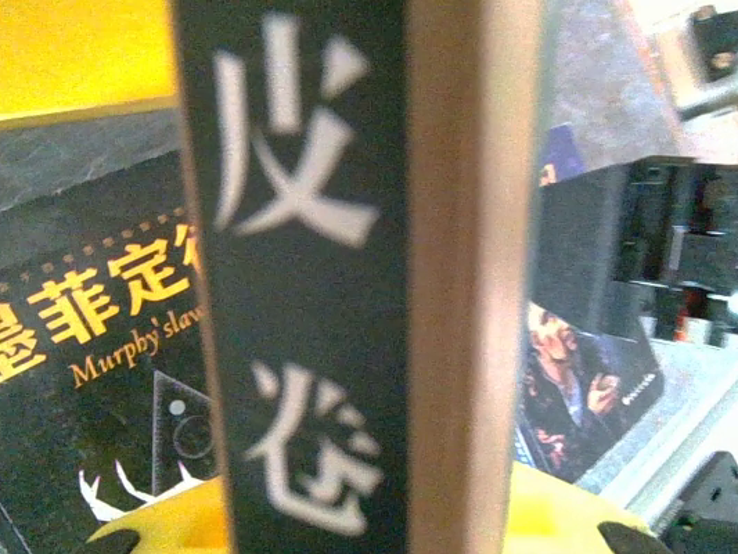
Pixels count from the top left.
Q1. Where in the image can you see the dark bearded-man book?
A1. (585,385)

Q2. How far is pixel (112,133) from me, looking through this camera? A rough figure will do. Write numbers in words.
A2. Ten inches.

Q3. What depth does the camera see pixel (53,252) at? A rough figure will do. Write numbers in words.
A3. Nine inches.

